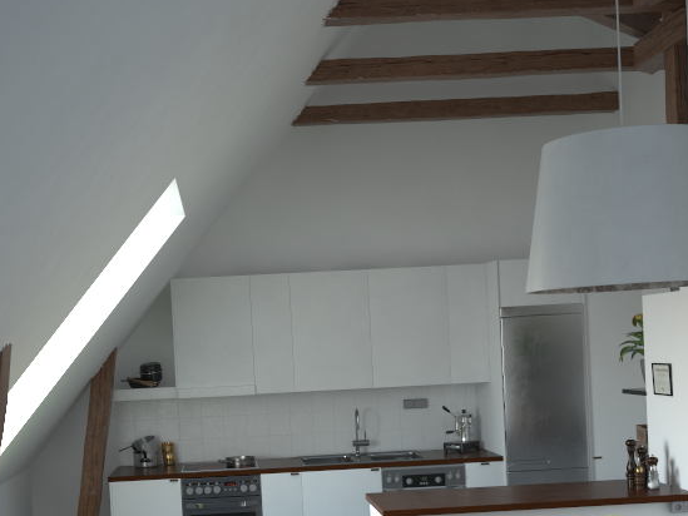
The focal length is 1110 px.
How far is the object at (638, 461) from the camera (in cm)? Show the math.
Edge pixels: (636, 440), (636, 489)
True size ~ 27.9 cm
Size in pixels = 489 - 440 = 49 px
Depth = focal length * true size / size in pixels = 1110 * 27.9 / 49 = 632.0 cm
